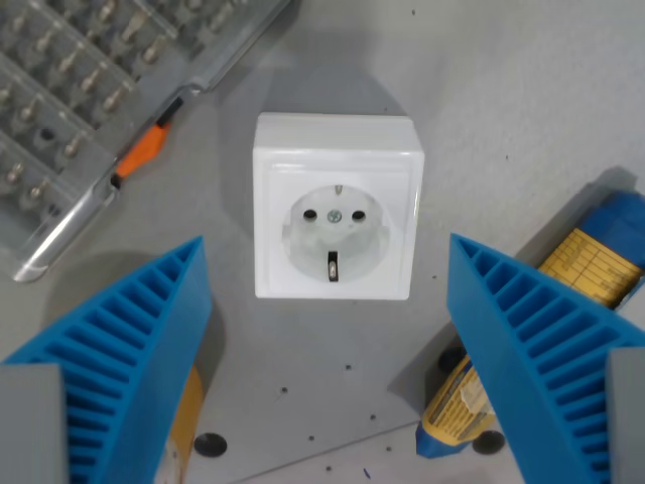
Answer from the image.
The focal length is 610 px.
| the surface at [457, 422] distance from lens | 29 cm |
| nearest to cam (the surface at [571, 211]|the surface at [145, 99]) | The surface at [145, 99] |
| distance from the surface at [145, 99] to the surface at [457, 422] | 20 cm |
| Euclidean the surface at [571, 211]–the surface at [309, 57] | 14 cm |
